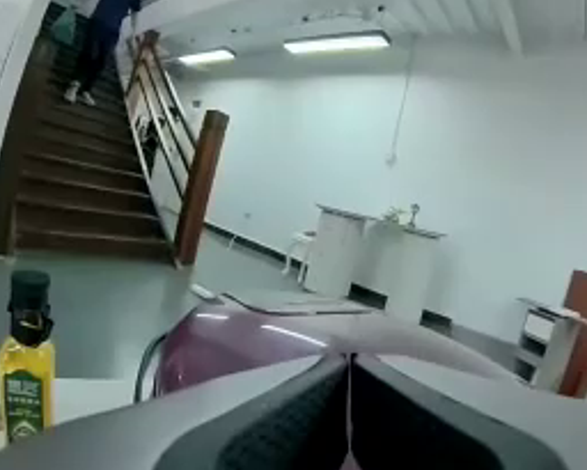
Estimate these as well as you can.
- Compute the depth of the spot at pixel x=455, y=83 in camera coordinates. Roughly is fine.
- 267 centimetres
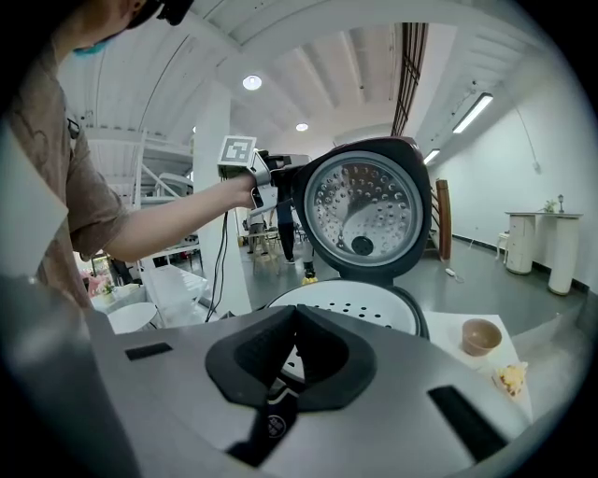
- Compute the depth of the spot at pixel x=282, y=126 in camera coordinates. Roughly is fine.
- 638 centimetres
